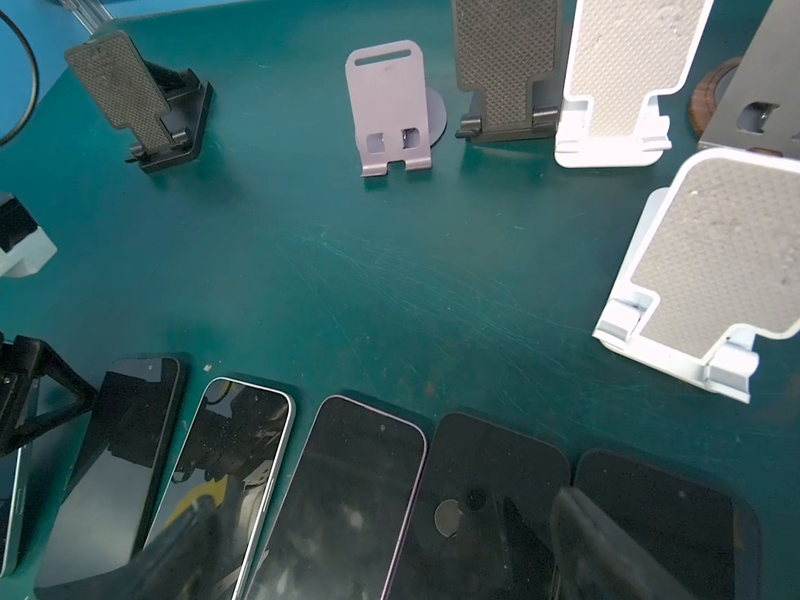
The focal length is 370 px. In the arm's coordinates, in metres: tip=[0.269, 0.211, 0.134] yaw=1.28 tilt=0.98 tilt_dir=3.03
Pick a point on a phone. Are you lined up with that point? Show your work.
Phone: pixel (100, 528)
Where the gripper would land, going straight down: (433, 513)
Error right in the image ≈ -0.220 m
Error up in the image ≈ -0.008 m
Image right, in the arm's axes = (cos(yaw), sin(yaw)) = (cos(1.28), sin(1.28)) = (0.287, 0.958)
Image up, in the arm's axes = (-sin(yaw), cos(yaw)) = (-0.958, 0.287)
Move = error right × image right + error up × image up = -0.220 × (0.287, 0.958) + (-0.008) × (-0.958, 0.287) = (-0.055, -0.213) m
Goal = tip + move = (0.269, 0.211) + (-0.055, -0.213) = (0.214, -0.002) m
Distance to move = √((-0.055)² + (-0.213)²) = 0.220 m
Lined up (within 0.02 m)? 0.220 ≥ 0.02, so no
